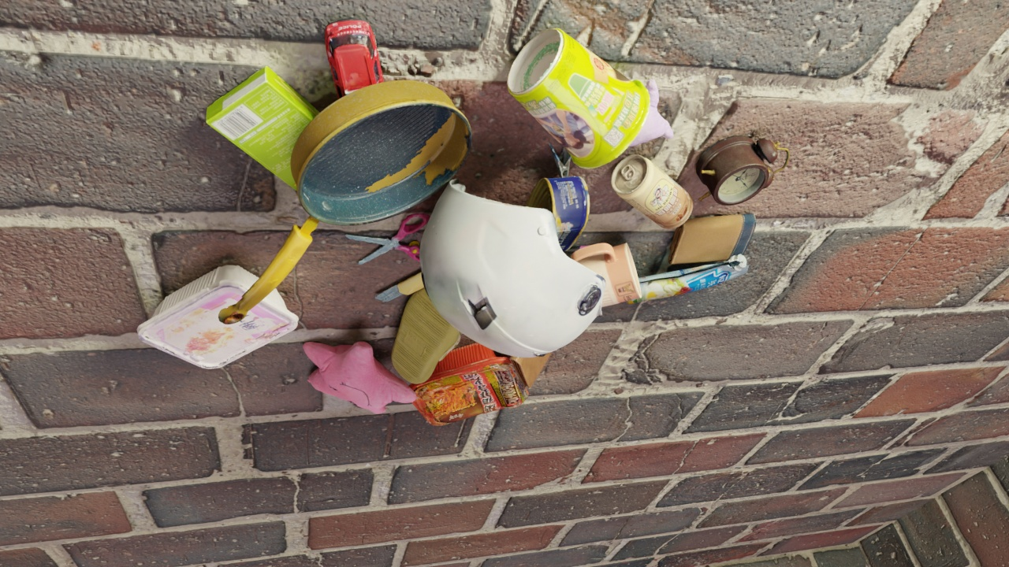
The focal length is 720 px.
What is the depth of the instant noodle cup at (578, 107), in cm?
76.1
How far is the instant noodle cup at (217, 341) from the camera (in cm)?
97.2
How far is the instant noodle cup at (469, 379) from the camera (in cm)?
123.4
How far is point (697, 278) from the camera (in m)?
1.097
